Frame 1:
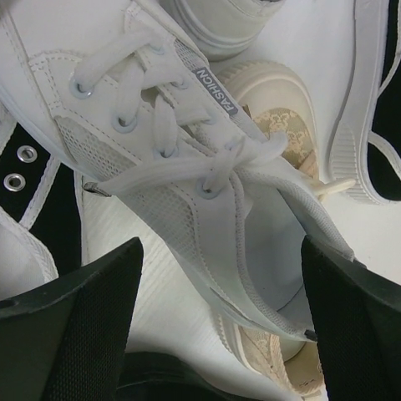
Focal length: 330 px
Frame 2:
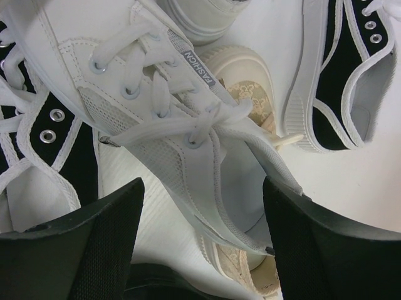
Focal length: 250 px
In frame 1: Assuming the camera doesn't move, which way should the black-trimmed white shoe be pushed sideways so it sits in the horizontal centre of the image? Right
